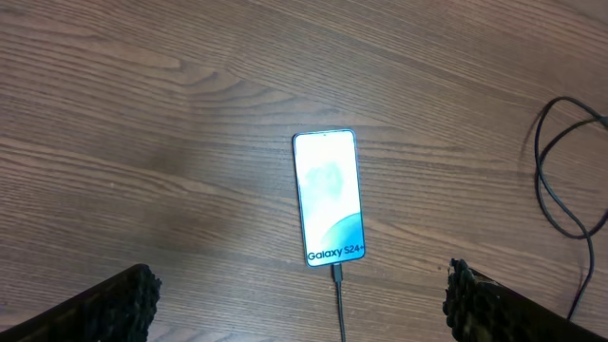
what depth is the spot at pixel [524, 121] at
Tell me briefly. Along the camera's viewing axis, the spot at pixel [524, 121] is 443 millimetres out.
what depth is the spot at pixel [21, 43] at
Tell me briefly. Along the camera's viewing axis, the spot at pixel [21, 43] is 297 millimetres out.
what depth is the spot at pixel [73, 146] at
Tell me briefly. Along the camera's viewing axis, the spot at pixel [73, 146] is 309 millimetres out.
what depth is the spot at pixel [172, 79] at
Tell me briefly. Along the camera's viewing axis, the spot at pixel [172, 79] is 330 millimetres out.
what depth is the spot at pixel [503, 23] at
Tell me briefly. Along the camera's viewing axis, the spot at pixel [503, 23] is 431 millimetres out.
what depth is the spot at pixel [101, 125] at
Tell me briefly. Along the camera's viewing axis, the spot at pixel [101, 125] is 314 millimetres out.
